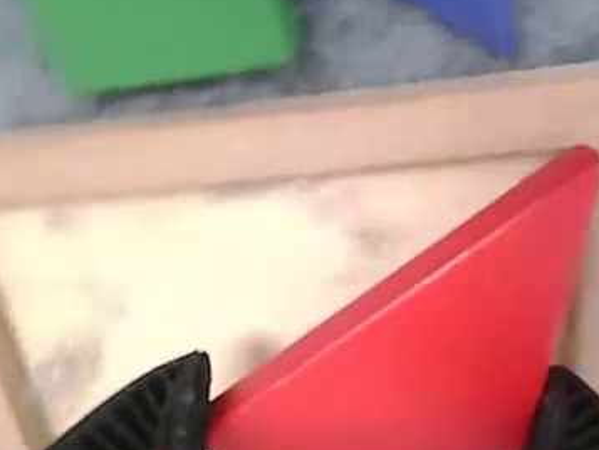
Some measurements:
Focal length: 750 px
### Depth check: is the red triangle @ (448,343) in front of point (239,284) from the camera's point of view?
Yes.

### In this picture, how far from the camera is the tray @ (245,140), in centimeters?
Approximately 11.7 centimeters.

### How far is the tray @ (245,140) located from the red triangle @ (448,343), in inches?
Close to 1.7 inches.

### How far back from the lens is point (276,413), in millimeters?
Close to 111 millimeters.

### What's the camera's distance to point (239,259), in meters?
Point (239,259) sits about 0.134 meters away.

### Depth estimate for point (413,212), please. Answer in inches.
About 5.0 inches from the camera.

